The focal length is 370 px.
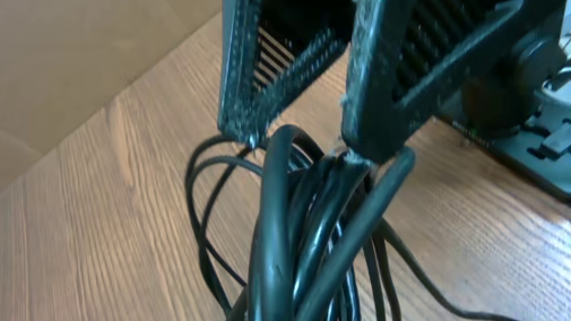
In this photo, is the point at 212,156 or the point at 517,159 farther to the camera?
the point at 212,156

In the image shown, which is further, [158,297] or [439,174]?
[158,297]

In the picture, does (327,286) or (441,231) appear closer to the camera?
(327,286)

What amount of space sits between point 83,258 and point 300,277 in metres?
0.543

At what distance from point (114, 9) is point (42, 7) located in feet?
0.355

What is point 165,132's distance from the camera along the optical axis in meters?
0.597

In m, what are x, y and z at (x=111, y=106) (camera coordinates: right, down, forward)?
(-0.341, -0.105, 0.717)

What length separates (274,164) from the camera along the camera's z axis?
85mm

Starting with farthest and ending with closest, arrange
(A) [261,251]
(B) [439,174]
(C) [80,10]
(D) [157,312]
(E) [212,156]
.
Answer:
(C) [80,10] → (E) [212,156] → (D) [157,312] → (B) [439,174] → (A) [261,251]

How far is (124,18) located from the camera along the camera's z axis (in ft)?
2.155

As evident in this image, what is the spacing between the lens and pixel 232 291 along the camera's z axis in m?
0.394

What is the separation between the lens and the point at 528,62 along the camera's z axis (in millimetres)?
234

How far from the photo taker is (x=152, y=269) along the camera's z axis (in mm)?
456

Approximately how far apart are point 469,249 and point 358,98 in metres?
0.291

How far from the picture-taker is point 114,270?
18.97 inches

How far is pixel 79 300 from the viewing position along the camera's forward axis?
1.577ft

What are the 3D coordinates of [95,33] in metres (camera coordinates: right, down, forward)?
(-0.335, -0.224, 0.647)

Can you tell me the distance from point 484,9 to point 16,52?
28.39 inches

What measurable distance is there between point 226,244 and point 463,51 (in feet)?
1.224

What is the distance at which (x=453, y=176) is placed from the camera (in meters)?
0.362

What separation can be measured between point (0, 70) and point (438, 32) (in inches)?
28.93

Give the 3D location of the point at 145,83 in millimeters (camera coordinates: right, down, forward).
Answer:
(-270, -149, 707)

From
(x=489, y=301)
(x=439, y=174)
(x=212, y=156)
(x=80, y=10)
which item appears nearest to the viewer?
(x=489, y=301)
